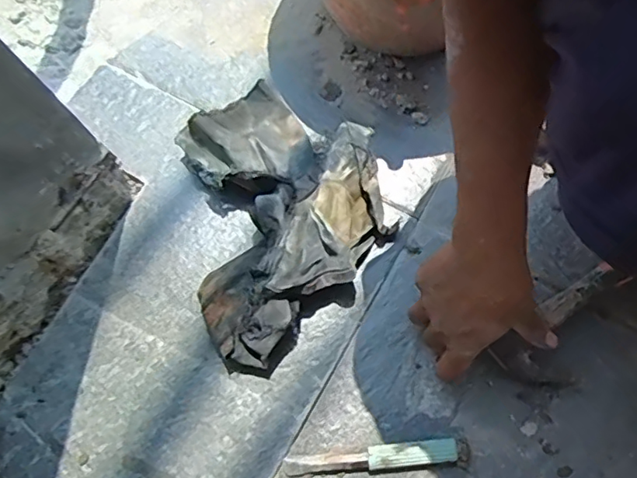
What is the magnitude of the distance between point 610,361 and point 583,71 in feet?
1.137

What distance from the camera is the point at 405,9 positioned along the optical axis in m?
0.540

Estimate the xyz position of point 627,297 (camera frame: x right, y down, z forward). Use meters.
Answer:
(0.298, 0.056, 0.513)

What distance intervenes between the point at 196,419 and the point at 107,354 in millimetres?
108

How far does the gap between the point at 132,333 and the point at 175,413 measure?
0.289 ft

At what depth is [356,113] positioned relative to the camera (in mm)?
612

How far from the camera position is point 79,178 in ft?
1.715

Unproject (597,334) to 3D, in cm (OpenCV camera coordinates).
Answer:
(26.5, 9.1, 50.6)

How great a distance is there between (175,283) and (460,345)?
284 millimetres

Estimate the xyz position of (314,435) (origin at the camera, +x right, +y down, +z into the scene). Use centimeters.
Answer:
(-0.3, 17.9, 50.6)

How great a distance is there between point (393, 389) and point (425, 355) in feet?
0.145

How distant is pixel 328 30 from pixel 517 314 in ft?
1.293

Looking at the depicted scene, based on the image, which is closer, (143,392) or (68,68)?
(143,392)

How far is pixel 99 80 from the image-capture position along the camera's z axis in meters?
0.660

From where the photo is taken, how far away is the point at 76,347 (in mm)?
550

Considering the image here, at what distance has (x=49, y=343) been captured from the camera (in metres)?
0.556

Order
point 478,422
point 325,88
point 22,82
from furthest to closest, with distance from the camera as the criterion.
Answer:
point 325,88, point 478,422, point 22,82

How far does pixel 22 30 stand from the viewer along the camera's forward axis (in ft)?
3.129

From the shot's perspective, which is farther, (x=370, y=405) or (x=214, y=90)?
(x=214, y=90)

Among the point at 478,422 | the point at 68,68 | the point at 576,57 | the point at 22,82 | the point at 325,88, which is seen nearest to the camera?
the point at 576,57

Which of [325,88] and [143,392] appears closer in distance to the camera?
[143,392]

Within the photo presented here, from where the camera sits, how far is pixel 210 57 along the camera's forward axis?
659 mm

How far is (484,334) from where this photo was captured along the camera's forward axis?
0.437 meters
